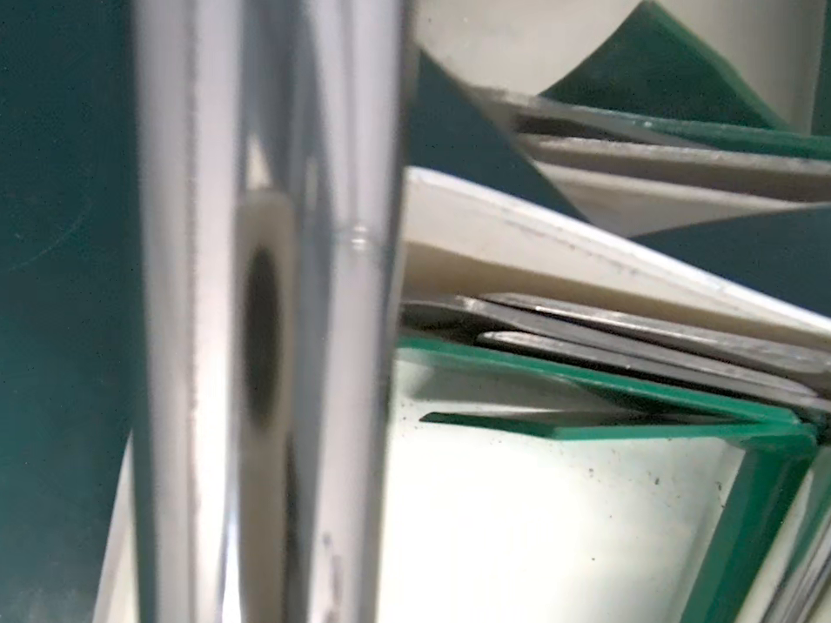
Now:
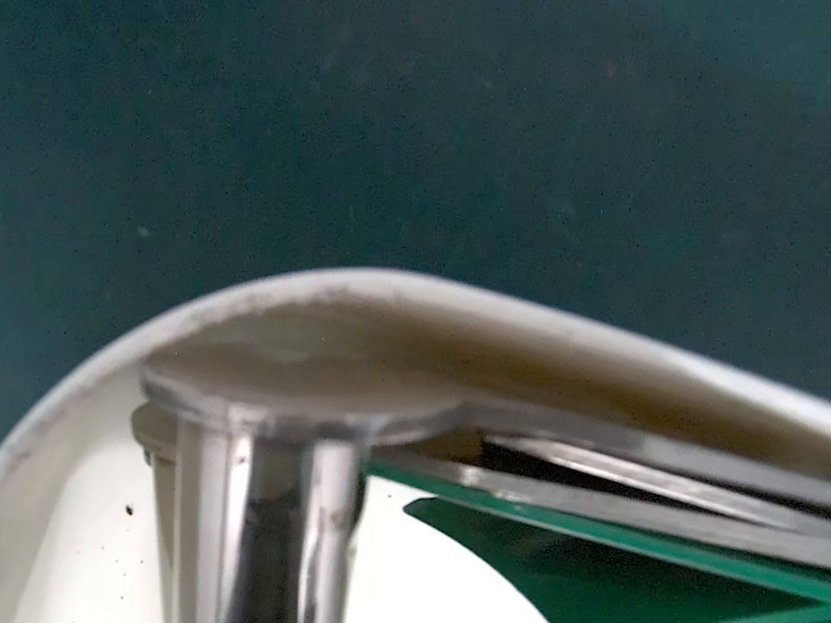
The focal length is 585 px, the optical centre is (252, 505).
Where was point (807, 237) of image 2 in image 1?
[681, 229]
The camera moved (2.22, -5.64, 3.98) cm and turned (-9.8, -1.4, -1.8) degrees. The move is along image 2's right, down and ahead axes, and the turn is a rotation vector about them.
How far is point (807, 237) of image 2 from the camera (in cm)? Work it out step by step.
Match in image 1: (681, 229)
Lens distortion: small, but non-square pixels can throw off triangulation
Depth by eye ≈ 14.0 cm
